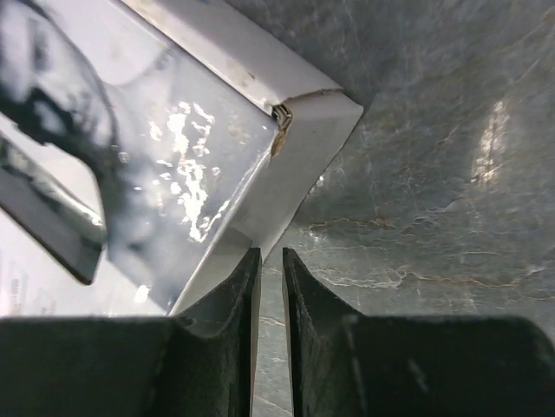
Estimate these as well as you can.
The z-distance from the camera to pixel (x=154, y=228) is 11.6 centimeters.
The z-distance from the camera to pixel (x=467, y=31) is 10.9 centimeters.
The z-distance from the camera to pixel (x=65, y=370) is 3.1 centimeters.
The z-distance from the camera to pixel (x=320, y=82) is 11.6 centimeters.
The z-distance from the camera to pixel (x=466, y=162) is 12.3 centimeters.
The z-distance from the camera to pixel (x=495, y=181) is 12.2 centimeters.
